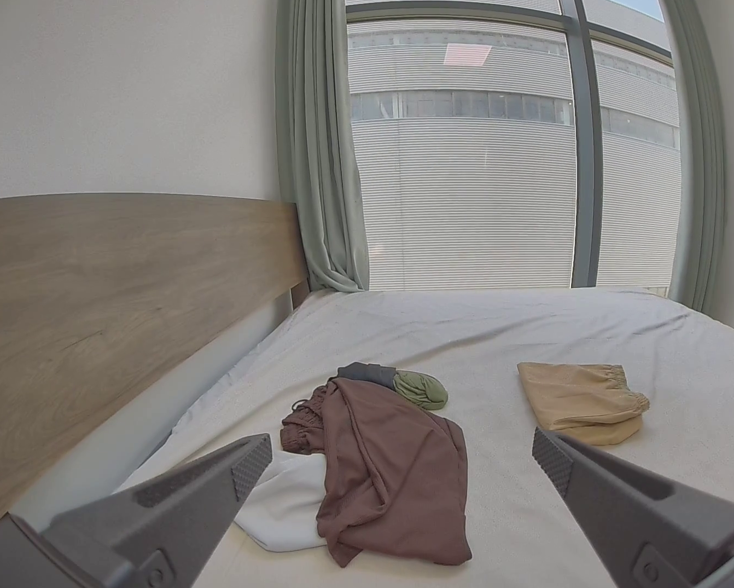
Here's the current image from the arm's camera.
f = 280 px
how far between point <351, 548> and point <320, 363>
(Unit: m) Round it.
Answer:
About 0.52 meters.
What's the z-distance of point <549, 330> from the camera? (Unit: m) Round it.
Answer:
Its depth is about 0.85 meters.
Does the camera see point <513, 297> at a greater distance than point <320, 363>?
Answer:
Yes
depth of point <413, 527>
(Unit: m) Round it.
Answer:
Roughly 0.29 meters from the viewpoint.
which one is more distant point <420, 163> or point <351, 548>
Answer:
Point <420, 163>, I'd say.
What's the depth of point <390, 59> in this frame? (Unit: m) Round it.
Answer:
It's roughly 1.30 meters from the lens.
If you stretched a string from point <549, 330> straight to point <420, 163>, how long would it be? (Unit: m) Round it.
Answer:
Roughly 1.06 meters in a straight line.
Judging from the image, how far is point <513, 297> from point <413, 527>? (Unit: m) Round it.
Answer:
About 1.21 meters apart.
